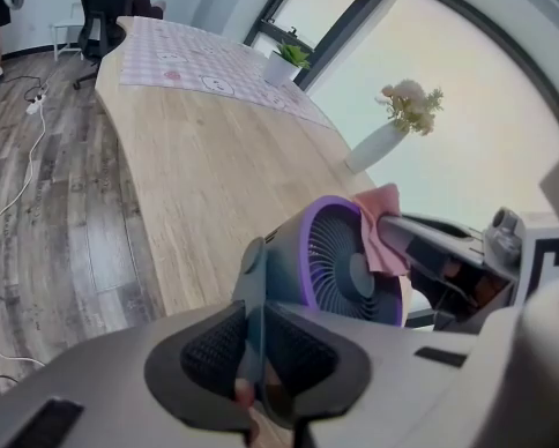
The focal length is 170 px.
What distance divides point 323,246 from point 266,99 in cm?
44.3

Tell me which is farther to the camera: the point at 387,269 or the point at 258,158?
the point at 258,158

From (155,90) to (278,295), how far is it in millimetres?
355

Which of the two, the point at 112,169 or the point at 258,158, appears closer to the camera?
the point at 258,158

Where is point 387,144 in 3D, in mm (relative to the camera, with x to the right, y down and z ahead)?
(301, -210, 424)

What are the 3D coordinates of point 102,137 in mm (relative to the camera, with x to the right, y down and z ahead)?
(-1125, -557, 707)

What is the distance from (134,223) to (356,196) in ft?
3.120

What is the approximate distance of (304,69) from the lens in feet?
3.159

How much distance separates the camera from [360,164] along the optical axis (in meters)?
0.491

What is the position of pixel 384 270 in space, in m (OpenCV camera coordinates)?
(0.104, 0.046, 0.162)

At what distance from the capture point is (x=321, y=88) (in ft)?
3.415

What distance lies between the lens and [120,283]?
1.826 ft

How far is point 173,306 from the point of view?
12.3 cm

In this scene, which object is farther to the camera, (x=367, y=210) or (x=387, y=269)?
(x=367, y=210)

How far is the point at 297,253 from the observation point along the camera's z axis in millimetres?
111

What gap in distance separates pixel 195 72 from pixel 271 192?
1.169 ft

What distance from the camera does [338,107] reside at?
3.307 feet

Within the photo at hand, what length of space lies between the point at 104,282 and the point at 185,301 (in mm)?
783

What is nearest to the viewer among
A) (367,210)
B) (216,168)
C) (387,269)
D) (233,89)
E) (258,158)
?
(387,269)

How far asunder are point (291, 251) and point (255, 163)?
188mm

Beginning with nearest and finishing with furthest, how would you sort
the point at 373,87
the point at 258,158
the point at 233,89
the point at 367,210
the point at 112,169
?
1. the point at 367,210
2. the point at 258,158
3. the point at 233,89
4. the point at 112,169
5. the point at 373,87

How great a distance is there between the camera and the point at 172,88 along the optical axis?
22.9 centimetres

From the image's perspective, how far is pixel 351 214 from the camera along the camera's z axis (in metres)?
0.182
